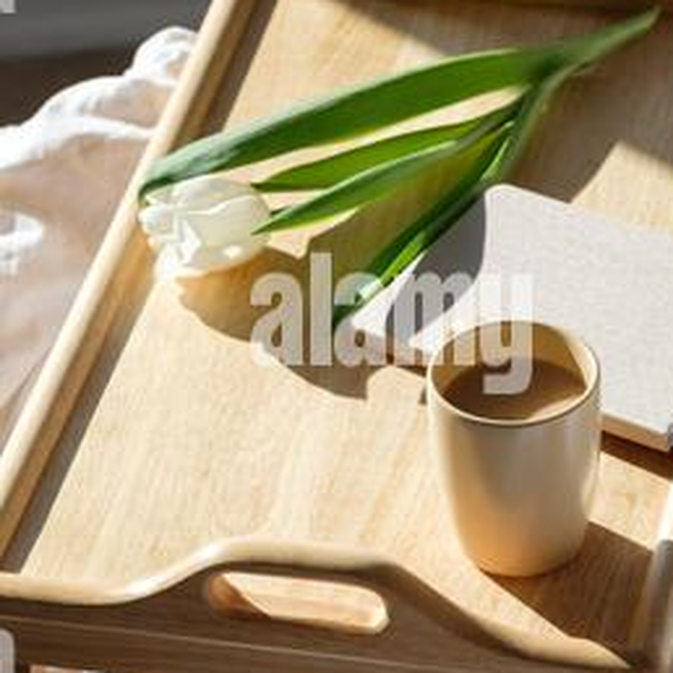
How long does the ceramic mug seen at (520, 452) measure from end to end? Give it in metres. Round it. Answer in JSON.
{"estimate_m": 0.1}

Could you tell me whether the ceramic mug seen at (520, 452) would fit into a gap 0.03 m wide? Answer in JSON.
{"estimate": false}

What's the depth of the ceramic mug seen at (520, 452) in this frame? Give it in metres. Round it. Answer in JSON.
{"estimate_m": 1.4}

